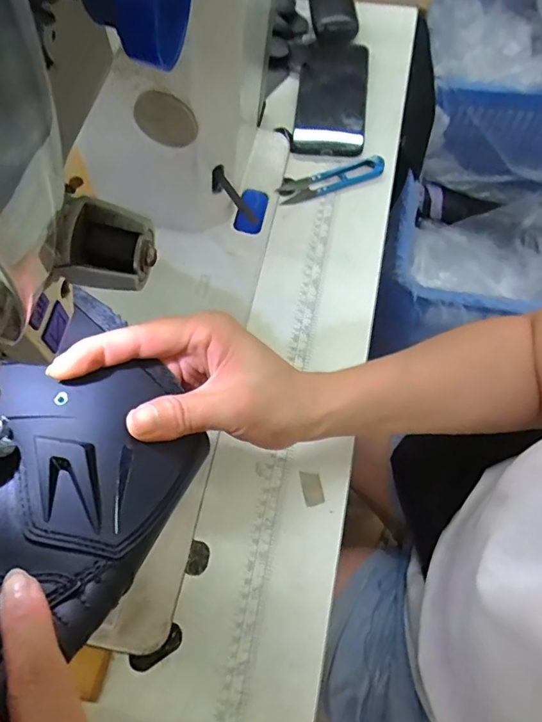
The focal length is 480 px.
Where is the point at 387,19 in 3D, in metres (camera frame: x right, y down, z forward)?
(0.141, -0.413, 0.585)

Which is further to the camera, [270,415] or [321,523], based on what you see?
[321,523]

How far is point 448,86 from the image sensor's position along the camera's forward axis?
32.22 inches

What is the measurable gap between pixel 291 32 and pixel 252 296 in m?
0.368

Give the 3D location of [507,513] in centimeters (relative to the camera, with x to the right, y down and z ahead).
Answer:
(13.8, 8.8, 28.2)

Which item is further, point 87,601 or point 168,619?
point 168,619

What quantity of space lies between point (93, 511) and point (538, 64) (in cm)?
94.6

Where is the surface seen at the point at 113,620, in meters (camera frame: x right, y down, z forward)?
(-0.115, 0.190, 0.355)

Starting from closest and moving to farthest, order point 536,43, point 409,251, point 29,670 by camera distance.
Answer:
point 29,670
point 409,251
point 536,43

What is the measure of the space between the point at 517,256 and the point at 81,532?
3.049 feet

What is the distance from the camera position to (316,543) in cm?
38.3

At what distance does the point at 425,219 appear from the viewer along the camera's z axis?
987mm

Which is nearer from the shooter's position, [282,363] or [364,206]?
[282,363]

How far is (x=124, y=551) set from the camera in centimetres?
21.2

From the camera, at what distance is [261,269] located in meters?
0.477

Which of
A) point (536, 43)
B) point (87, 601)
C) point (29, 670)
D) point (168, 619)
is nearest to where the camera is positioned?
point (29, 670)

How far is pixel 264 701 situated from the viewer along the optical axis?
343 millimetres

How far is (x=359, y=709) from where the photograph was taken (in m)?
0.466

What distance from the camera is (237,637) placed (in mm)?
358

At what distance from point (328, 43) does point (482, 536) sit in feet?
1.862

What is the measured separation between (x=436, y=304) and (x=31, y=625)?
603 millimetres

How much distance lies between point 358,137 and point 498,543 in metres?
0.436

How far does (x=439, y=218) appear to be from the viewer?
3.209 feet
